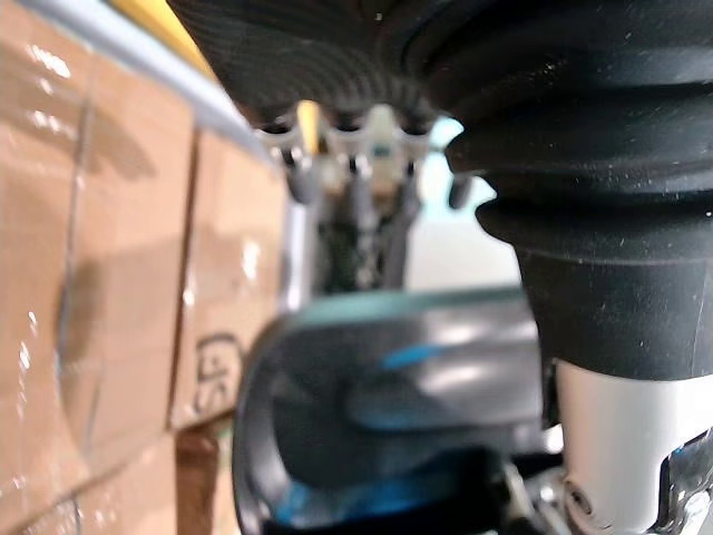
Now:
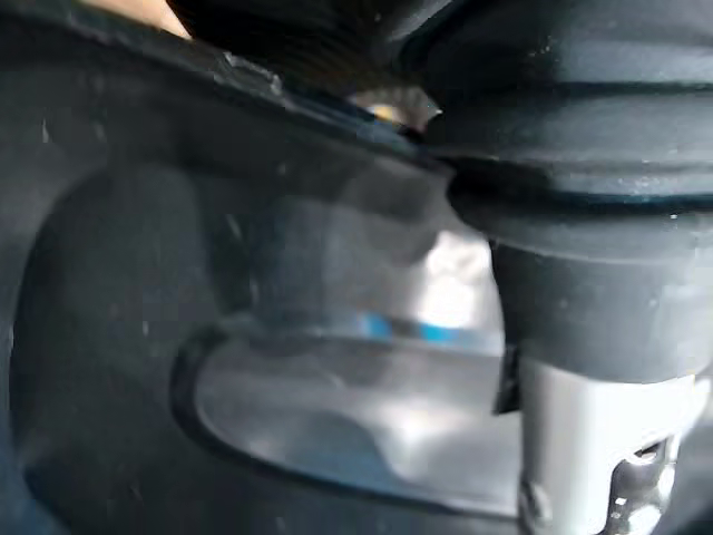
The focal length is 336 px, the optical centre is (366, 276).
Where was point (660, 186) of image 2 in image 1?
on the gripper
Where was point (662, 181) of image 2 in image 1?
on the gripper
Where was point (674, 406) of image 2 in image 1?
on the gripper
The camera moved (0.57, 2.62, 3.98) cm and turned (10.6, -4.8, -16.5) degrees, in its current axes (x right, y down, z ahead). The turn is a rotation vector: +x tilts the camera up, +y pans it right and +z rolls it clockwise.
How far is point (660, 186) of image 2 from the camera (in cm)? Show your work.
Match in image 1: it moves with the camera, so can't triangulate
Depth by eye ≈ 5.2 cm
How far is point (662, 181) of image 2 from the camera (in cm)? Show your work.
Match in image 1: it moves with the camera, so can't triangulate
Depth by eye ≈ 5.1 cm
